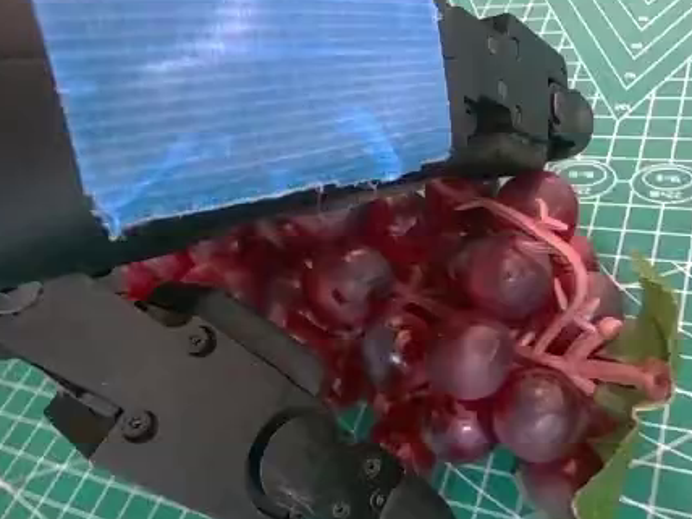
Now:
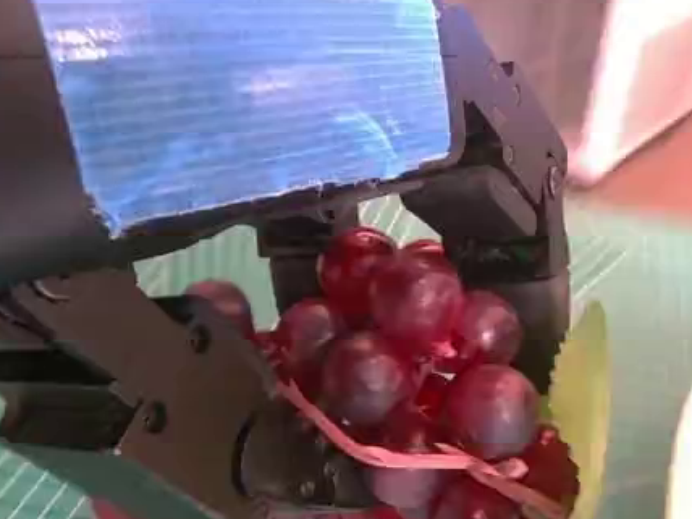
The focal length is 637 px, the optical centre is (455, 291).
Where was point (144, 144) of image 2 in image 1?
on the gripper
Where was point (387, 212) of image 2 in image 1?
out of view
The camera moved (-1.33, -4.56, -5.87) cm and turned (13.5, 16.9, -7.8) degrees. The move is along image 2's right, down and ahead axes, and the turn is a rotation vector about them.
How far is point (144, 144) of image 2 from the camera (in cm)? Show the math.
Match in image 1: it moves with the camera, so can't triangulate
Estimated depth ≈ 5.3 cm
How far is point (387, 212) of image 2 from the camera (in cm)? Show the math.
Match in image 1: out of view, so can't triangulate
Estimated depth ≈ 39.0 cm
